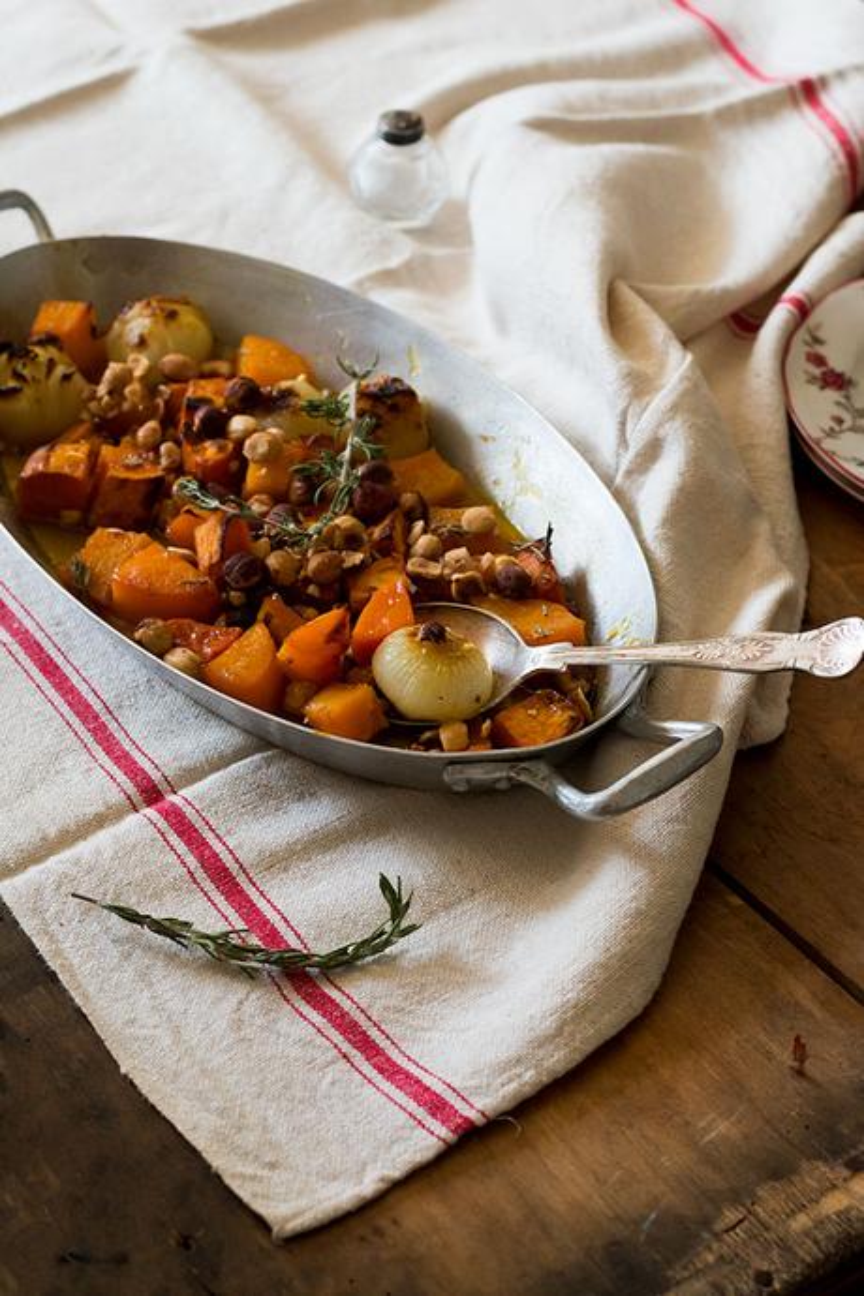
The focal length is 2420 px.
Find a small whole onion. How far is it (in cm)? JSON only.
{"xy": [432, 673], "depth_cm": 83.2}
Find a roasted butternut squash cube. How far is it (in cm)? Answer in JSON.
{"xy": [162, 588], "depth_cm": 87.6}
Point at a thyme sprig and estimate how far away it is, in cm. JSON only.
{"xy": [275, 956], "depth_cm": 79.1}
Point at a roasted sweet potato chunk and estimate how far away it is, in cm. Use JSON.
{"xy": [61, 478], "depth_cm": 91.3}
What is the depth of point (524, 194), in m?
1.058
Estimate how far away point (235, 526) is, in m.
0.889
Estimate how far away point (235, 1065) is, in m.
0.769
